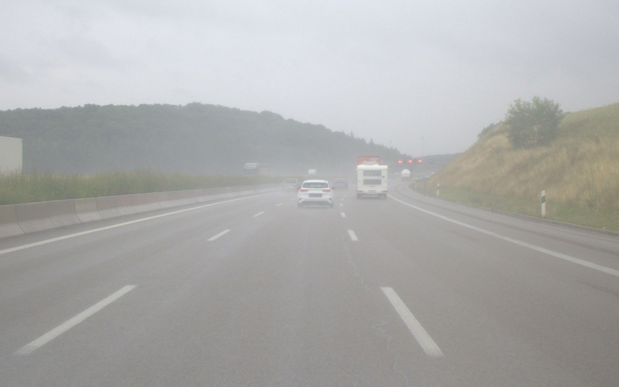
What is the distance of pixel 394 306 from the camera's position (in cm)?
1386

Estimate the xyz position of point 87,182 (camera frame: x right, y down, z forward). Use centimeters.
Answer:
(-762, -36, 4007)

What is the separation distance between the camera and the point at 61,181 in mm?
37152

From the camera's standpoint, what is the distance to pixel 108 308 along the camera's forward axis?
13278mm

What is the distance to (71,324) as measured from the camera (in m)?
12.0

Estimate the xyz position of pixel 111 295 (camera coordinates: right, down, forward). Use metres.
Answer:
(-2.54, 1.30, 15.00)

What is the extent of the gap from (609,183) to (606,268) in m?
32.6

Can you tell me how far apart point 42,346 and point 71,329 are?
1.14 metres

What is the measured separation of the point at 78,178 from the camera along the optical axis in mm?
39286

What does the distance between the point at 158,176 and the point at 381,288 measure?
41.1 m

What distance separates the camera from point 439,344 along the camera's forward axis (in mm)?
10644

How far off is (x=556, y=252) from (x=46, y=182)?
16974mm

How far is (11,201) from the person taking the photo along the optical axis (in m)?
29.6

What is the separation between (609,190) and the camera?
1916 inches

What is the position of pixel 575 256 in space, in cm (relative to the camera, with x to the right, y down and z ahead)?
(521, 123, 2288)

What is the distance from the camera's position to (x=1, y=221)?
89.2ft

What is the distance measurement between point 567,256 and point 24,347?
48.0 feet

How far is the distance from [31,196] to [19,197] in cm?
118
